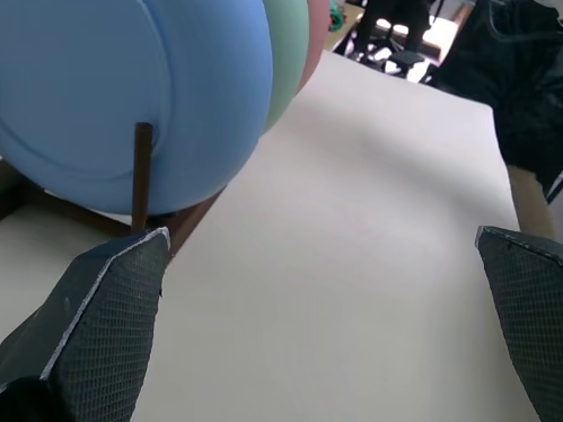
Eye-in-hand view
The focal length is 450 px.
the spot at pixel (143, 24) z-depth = 6.8 in
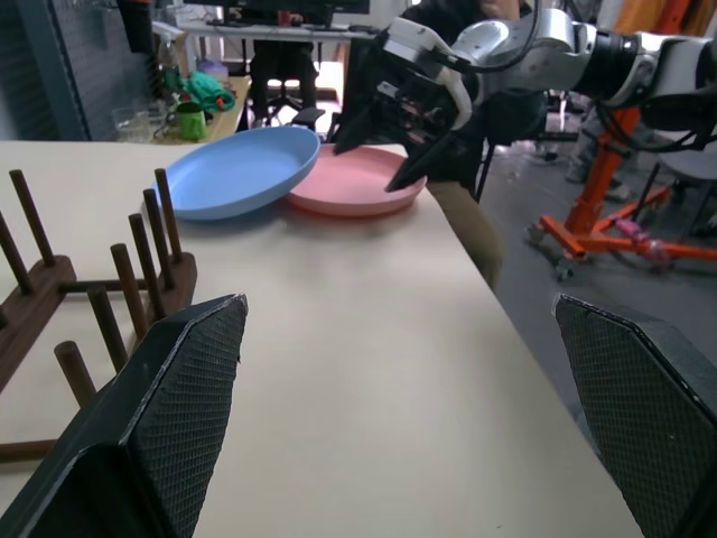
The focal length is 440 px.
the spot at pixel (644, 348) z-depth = 2.8 in
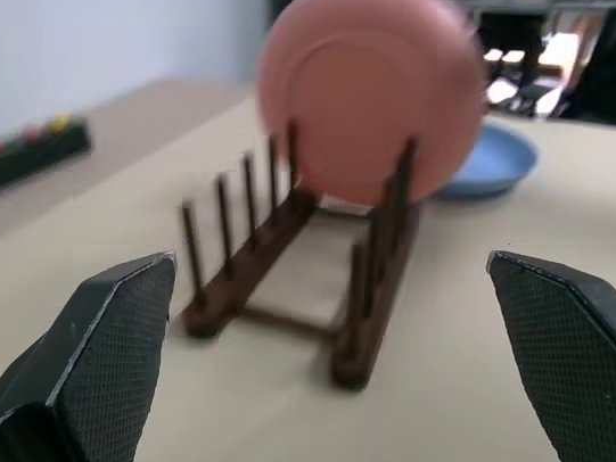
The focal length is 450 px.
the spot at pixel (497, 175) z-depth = 18.7 in
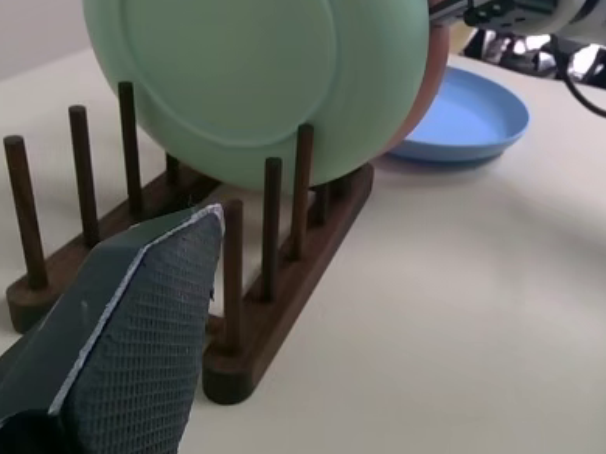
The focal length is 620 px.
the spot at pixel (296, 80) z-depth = 11.2 in
